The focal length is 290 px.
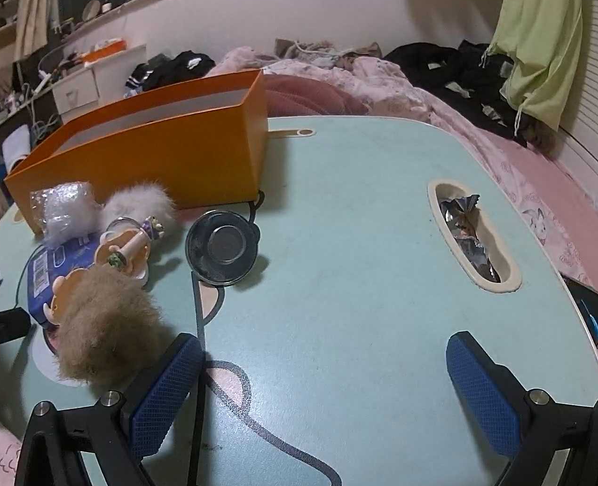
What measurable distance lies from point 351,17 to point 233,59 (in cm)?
53.4

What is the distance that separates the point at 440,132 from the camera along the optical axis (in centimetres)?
27.4

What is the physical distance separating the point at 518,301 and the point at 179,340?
0.530ft

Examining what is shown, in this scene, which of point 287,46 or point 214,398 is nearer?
point 214,398

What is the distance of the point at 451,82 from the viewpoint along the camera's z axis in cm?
89.3

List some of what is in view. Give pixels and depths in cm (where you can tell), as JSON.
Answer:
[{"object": "phone", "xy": [594, 309]}, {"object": "fur ball", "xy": [102, 327], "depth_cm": 8.1}, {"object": "round dark speaker", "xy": [222, 253], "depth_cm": 14.2}]

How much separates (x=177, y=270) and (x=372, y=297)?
0.346ft

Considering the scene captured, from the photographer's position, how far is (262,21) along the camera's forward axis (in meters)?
1.031

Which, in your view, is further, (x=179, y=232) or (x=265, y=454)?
(x=179, y=232)

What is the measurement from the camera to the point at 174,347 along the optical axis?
9.4cm

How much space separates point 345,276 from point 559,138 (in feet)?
3.275

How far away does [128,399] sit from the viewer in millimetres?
63

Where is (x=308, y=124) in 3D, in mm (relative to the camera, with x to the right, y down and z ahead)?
(9, -126, 291)

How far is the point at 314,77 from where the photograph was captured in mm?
545

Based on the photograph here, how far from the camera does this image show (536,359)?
0.305 feet

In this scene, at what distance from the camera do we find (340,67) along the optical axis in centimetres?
97.7

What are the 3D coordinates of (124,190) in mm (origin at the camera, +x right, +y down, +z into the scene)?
(-118, -36, 168)
